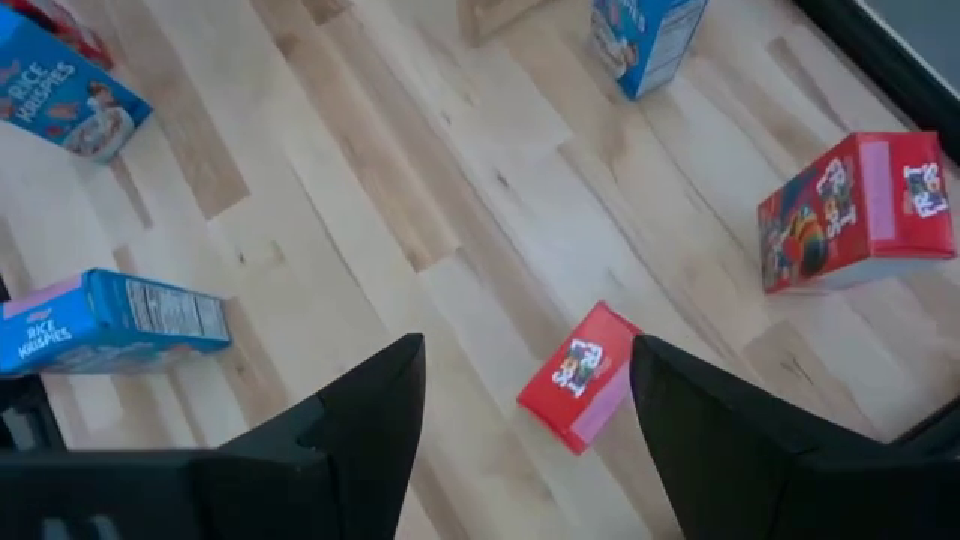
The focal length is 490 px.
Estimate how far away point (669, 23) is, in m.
0.334
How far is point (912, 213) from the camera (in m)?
0.254
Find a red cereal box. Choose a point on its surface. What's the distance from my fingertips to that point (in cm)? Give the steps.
Where the fingertips would meet: pixel (532, 355), depth ~ 10.9 cm
Red cereal box: pixel (575, 392), depth ~ 25.2 cm
Forward = object depth - fingertip depth = 25.2 - 10.9 = 14.3 cm
Right of the fingertips ~ 3.6 cm
Down from the fingertips ~ 4.3 cm
Distance = sqrt(forward**2 + right**2 + down**2) = sqrt(14.3**2 + 3.6**2 + 4.3**2) = 15.4 cm
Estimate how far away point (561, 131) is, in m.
0.422
